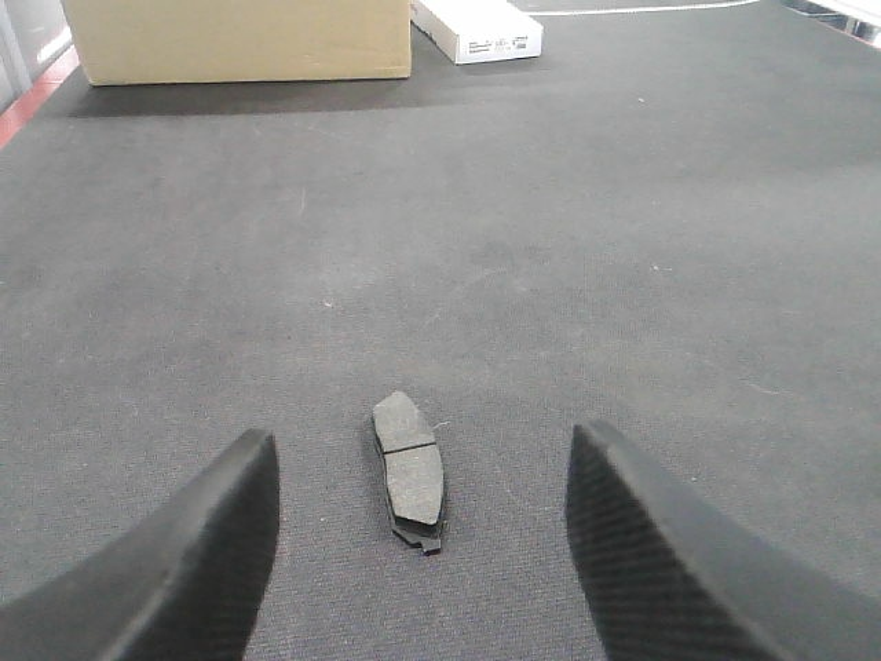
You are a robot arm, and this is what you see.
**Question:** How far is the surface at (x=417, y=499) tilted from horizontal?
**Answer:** Approximately 1 degree

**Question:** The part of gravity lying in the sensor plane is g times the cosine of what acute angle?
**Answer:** Approximately 38 degrees

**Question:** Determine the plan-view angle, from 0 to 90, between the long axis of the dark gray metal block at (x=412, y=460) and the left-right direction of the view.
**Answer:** Approximately 78 degrees

